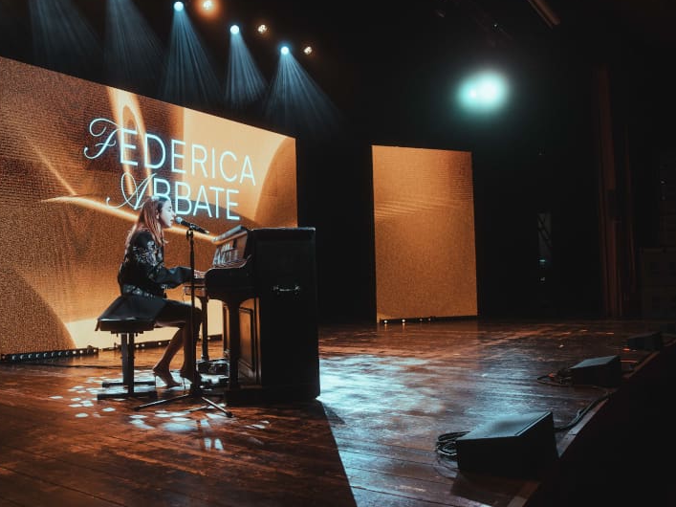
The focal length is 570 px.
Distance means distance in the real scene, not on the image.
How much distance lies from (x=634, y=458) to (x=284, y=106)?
656 centimetres

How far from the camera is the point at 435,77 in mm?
9344

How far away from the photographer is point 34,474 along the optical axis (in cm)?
200

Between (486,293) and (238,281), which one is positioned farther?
(486,293)

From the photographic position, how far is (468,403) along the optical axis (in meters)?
3.12

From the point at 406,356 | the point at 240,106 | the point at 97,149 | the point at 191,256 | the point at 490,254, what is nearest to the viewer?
the point at 191,256

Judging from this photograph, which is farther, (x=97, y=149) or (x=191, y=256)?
(x=97, y=149)

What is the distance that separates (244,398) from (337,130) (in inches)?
254

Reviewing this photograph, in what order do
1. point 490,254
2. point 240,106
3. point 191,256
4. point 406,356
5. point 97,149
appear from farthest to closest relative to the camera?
point 490,254 → point 240,106 → point 97,149 → point 406,356 → point 191,256

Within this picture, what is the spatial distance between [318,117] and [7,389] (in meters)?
6.24

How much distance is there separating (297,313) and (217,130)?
4.58 metres

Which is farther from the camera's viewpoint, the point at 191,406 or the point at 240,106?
the point at 240,106

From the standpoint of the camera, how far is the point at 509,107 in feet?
31.3

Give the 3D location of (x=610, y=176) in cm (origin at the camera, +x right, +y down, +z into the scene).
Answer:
(424, -121, 907)

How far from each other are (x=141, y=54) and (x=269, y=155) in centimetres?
214

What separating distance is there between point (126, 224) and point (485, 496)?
5.46 meters

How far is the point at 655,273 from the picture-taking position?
8445mm

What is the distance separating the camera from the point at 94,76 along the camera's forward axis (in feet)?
20.4

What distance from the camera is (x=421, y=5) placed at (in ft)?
25.4

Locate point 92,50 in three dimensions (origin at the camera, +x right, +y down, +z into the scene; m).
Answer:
(-2.77, -2.29, 6.23)

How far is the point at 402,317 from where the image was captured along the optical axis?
908cm

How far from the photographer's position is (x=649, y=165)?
357 inches

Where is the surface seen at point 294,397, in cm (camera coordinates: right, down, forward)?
(-26, 83, 332)
